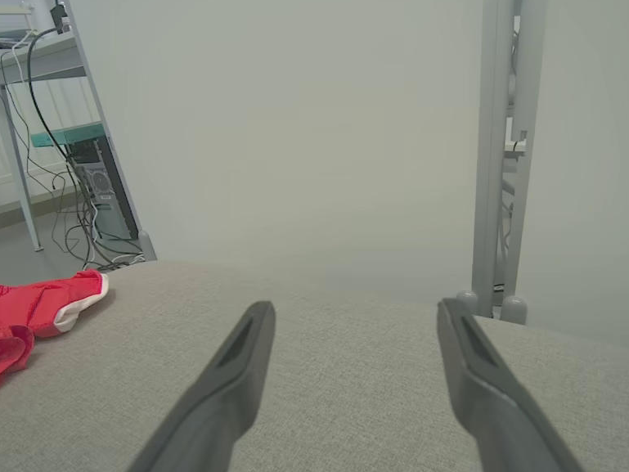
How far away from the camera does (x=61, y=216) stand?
2117 mm

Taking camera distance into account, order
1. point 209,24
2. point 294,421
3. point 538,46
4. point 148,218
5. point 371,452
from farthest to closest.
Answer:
point 148,218, point 209,24, point 538,46, point 294,421, point 371,452

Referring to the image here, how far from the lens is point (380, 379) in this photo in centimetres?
31.3

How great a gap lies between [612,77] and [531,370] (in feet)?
1.272

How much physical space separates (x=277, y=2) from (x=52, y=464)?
688 mm

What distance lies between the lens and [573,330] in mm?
602

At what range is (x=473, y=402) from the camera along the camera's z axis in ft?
0.259

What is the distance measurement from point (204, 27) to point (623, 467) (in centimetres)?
88.3

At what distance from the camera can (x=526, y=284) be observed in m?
0.624

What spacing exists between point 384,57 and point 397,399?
0.511 metres

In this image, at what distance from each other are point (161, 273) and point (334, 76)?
414mm

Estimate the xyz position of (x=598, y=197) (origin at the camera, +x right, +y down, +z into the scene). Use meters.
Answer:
(0.384, -0.052, 0.516)

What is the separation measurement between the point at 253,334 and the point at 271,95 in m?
0.733

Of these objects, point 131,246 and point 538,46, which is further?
point 131,246

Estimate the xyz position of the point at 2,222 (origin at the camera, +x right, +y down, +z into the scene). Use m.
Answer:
(-1.603, -0.066, 2.184)

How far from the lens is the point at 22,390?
368 millimetres

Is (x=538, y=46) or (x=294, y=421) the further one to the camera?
(x=538, y=46)

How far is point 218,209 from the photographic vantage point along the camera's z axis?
3.236ft

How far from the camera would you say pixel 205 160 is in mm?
944

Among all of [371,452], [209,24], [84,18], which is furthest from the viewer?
[84,18]

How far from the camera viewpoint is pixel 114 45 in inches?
38.29

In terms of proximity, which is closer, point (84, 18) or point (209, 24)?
point (209, 24)

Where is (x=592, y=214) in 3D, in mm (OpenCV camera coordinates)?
(384, -29, 528)
